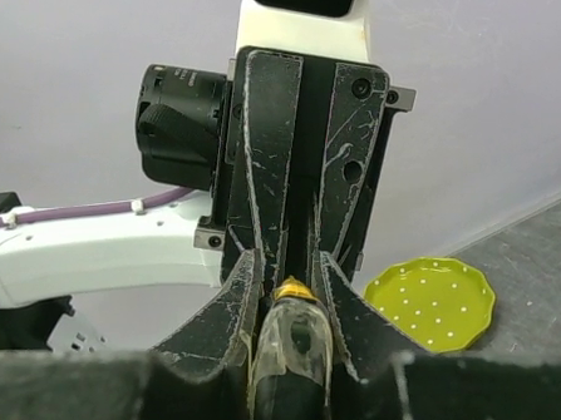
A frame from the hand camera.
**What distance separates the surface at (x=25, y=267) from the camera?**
33.8 centimeters

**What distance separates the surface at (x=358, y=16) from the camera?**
20.3 centimeters

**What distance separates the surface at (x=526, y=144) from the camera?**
82.3 centimeters

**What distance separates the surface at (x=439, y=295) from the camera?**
72.3 centimeters

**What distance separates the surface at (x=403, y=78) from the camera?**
71.6 centimeters

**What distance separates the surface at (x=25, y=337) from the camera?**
36.9 centimeters

